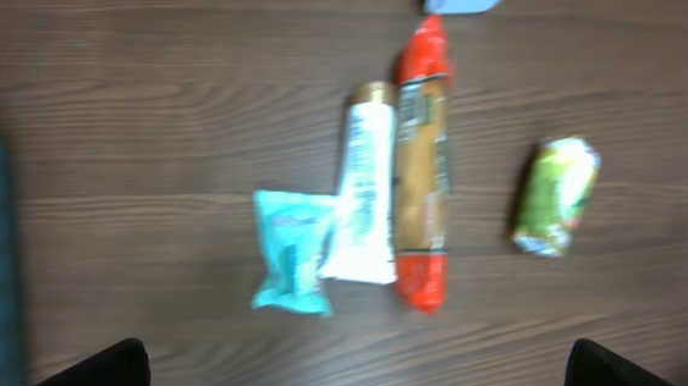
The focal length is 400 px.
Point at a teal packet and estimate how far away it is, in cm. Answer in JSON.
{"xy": [296, 215], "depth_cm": 42.3}
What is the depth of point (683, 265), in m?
0.509
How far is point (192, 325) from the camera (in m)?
0.422
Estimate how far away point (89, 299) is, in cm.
40.9
